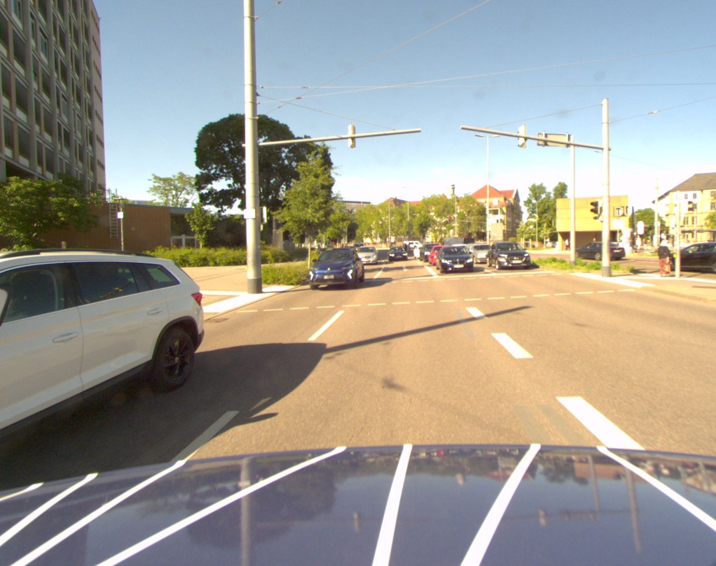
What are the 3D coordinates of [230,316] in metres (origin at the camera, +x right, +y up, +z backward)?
(-3.33, -0.88, -10.95)

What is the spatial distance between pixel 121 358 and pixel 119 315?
0.42 metres

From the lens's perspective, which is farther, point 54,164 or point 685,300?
point 54,164

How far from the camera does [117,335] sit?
13.3ft

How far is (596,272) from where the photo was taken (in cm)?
1720

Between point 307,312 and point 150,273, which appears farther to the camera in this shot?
point 307,312

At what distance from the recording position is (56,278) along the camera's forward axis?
3.73m

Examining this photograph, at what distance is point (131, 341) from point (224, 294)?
35.7ft

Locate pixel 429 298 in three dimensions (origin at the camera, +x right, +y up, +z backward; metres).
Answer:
(2.37, -0.50, -12.00)

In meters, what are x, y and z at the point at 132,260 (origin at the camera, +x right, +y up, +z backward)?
(-15.60, 1.71, -29.16)

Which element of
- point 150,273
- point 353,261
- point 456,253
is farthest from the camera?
point 456,253

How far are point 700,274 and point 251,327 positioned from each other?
19.9 m

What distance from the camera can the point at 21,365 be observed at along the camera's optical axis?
320 centimetres

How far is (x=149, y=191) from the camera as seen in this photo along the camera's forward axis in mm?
84363

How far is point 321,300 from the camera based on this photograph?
1291 cm

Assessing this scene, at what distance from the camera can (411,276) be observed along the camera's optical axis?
2015 cm

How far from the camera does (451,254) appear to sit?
2244cm

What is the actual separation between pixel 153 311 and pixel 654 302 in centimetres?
1101

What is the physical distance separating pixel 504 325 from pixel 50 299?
695 centimetres

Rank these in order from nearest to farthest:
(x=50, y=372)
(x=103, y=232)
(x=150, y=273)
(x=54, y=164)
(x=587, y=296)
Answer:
(x=50, y=372), (x=150, y=273), (x=587, y=296), (x=103, y=232), (x=54, y=164)

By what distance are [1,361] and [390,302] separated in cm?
936

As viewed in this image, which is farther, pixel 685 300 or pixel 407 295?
pixel 407 295

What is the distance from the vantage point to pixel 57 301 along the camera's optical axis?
3.61 meters
